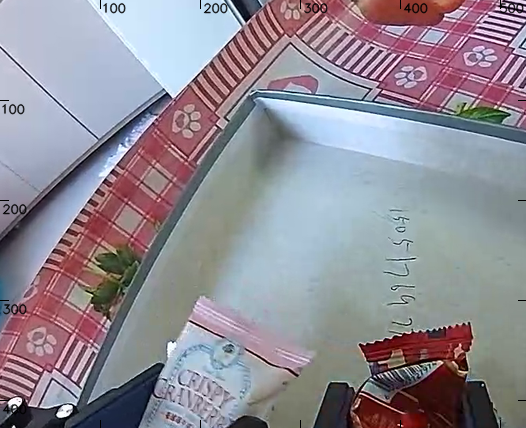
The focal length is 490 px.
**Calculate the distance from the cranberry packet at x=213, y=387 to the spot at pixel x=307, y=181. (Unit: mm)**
120 millimetres

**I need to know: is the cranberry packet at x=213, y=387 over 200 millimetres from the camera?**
No

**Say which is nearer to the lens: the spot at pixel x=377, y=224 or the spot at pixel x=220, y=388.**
The spot at pixel x=220, y=388

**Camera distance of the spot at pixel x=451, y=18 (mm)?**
268 millimetres

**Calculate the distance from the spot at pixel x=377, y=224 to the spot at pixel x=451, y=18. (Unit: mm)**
151 millimetres

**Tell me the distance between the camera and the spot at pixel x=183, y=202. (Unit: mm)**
242 millimetres

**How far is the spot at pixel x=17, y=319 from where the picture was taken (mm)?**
241 millimetres

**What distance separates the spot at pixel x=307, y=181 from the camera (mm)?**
248 millimetres

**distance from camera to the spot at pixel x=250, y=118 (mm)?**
257 millimetres

